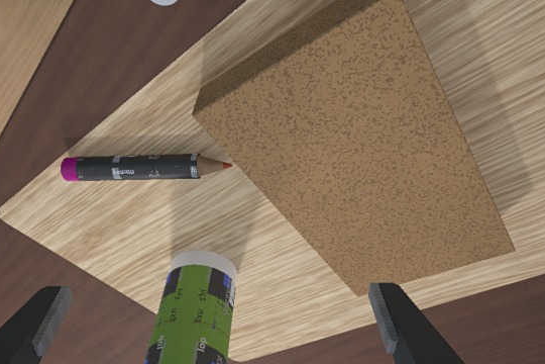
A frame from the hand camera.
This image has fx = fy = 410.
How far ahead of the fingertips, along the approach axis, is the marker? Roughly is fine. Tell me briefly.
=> Still 0.15 metres.
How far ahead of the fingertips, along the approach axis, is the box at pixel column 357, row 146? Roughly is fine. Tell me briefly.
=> Still 0.12 metres.
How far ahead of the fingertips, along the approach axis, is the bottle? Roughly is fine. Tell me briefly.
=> Still 0.12 metres.
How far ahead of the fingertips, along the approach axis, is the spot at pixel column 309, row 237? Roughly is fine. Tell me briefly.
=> Still 0.13 metres.
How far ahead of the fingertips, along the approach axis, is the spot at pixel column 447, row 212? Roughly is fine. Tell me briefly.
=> Still 0.12 metres.
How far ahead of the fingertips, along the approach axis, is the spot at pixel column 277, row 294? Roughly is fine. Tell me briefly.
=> Still 0.19 metres.
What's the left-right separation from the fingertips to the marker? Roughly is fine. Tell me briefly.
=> Roughly 0.06 metres left.
